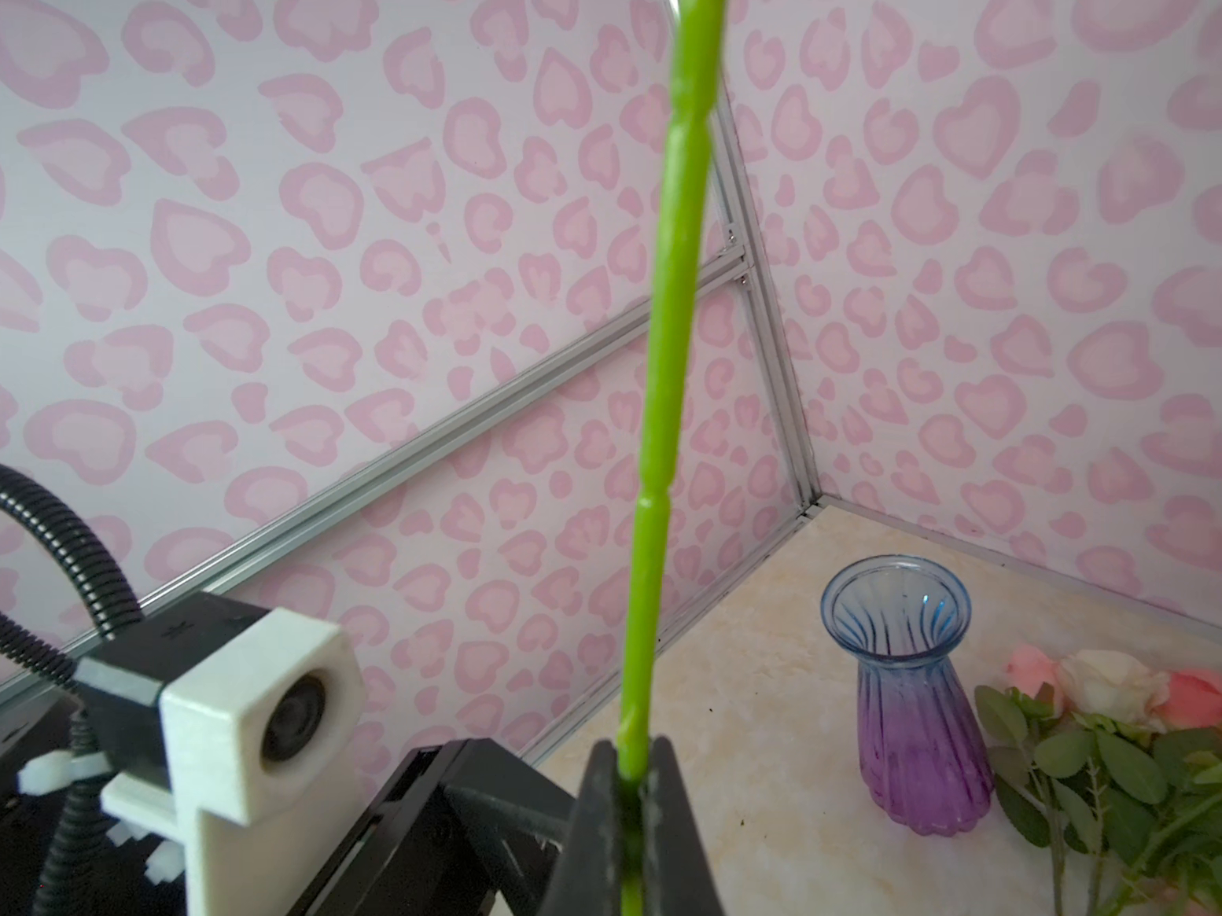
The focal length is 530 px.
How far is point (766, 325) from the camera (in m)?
0.79
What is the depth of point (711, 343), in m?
0.78
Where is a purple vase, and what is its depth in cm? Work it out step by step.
Pixel: (895, 606)
Opposite edges: (883, 556), (952, 834)
Size in pixels = √((952 - 883)² + (834 - 556)²) = 286 px
True size ≈ 22.5 cm
Depth = focal length · true size / size in pixels = 530 · 22.5 / 286 = 41.7 cm
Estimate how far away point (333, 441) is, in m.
0.56
